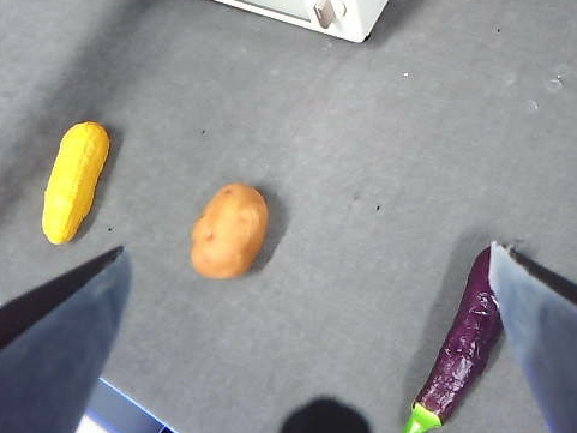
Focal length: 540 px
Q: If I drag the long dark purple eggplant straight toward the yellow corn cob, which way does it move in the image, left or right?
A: left
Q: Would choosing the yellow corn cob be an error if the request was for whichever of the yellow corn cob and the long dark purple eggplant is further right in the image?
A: yes
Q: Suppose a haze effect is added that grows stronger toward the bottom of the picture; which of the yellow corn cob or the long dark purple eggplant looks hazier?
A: the long dark purple eggplant
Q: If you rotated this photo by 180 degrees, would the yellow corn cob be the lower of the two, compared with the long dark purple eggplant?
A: yes
